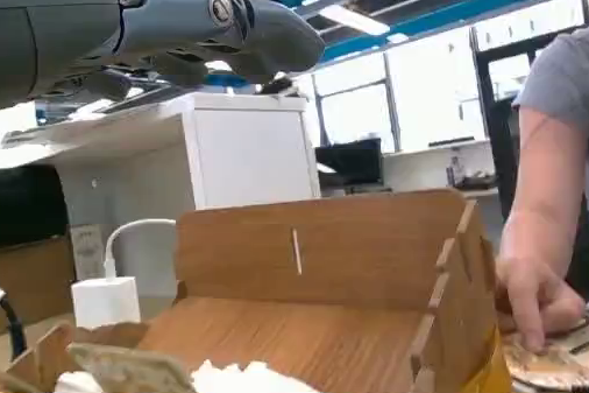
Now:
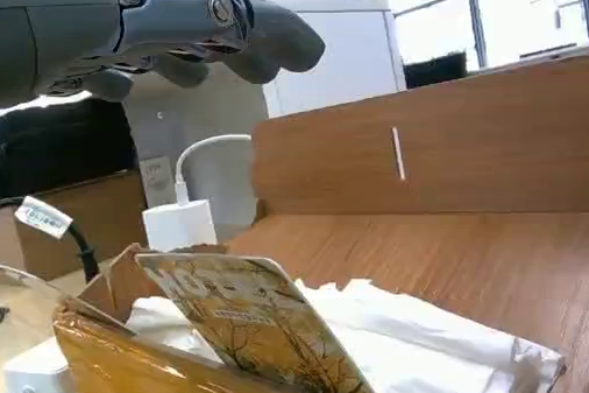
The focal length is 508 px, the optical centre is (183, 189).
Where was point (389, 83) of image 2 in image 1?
[303, 176]
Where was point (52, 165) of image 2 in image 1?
out of view
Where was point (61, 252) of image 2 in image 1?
out of view
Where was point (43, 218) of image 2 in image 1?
out of view
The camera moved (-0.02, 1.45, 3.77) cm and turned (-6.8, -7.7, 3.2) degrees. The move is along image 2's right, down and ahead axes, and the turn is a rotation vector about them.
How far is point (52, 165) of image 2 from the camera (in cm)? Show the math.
In image 1: out of view, so can't triangulate
Depth by eye ≈ 67.7 cm
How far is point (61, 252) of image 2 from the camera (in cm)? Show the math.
In image 1: out of view, so can't triangulate
Depth by eye ≈ 69.7 cm
